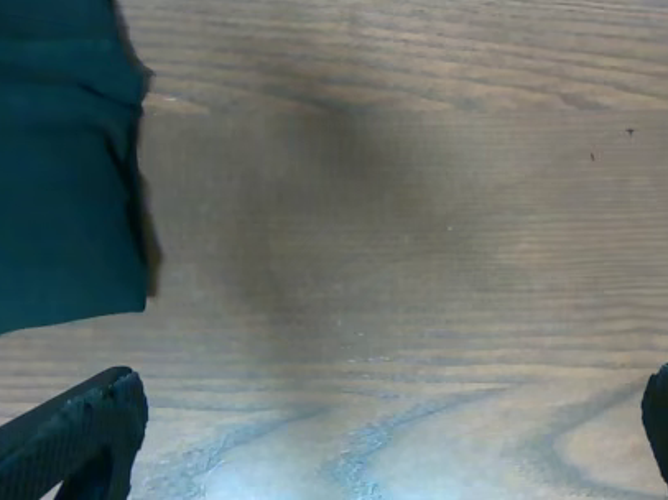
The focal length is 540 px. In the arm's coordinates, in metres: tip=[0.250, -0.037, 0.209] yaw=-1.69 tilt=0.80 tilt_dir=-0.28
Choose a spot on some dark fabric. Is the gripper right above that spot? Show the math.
Dark fabric: pixel (7, 79)
Spot straight below the gripper: (330, 389)
Gap right in the picture ~ -0.183 m
Gap up in the picture ~ 0.153 m
Picture right, in the arm's axes = (cos(yaw), sin(yaw)) = (cos(-1.69), sin(-1.69)) = (-0.119, -0.993)
Picture up, in the arm's axes = (-sin(yaw), cos(yaw)) = (0.993, -0.119)
Move = gap right * picture right + gap up * picture up = -0.183 * (-0.119, -0.993) + 0.153 * (0.993, -0.119) = (0.174, 0.164) m
Goal = tip + move = (0.250, -0.037) + (0.174, 0.164) = (0.424, 0.127) m
Length of the move = sqrt(0.174**2 + 0.164**2) = 0.239 m
Lined up (within 0.02 m)? 0.239 >= 0.02, so no
